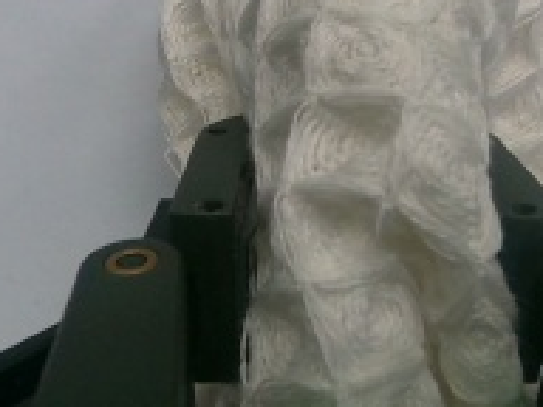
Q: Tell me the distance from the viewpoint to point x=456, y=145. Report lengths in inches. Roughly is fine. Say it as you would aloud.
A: three inches
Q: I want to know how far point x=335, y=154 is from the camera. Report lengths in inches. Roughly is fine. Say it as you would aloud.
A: three inches
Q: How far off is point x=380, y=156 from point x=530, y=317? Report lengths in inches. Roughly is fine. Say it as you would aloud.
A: one inch
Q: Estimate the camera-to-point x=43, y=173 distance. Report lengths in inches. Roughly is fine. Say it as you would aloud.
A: six inches
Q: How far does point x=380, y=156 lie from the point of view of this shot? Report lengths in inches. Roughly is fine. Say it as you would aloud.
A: three inches
